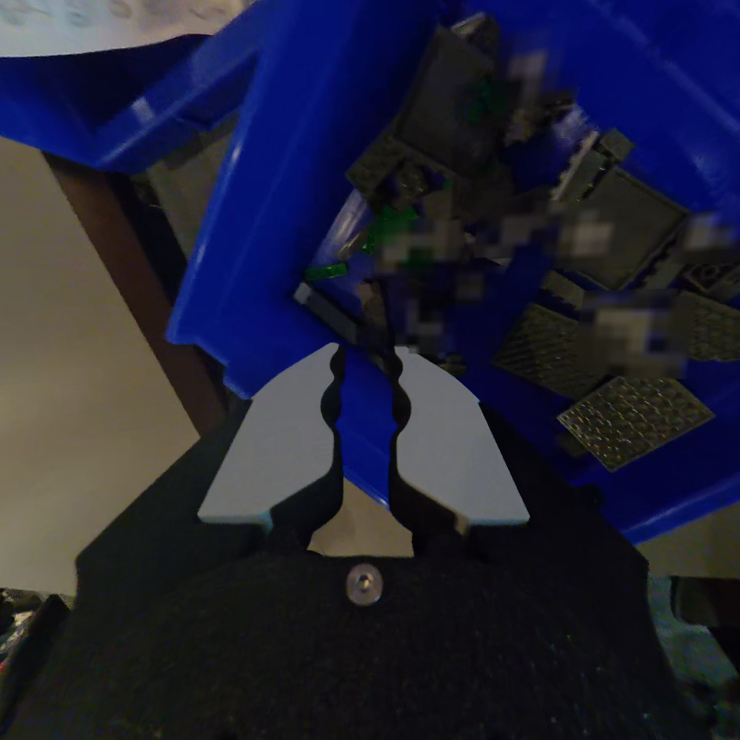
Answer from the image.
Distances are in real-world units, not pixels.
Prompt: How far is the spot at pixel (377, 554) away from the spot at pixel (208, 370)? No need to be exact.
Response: 0.26m

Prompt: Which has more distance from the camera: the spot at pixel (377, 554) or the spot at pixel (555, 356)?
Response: The spot at pixel (377, 554)

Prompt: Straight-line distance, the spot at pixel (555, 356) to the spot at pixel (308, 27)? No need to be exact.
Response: 0.20m

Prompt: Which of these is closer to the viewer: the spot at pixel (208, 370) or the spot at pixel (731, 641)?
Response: The spot at pixel (208, 370)

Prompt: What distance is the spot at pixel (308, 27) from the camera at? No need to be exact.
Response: 0.10m

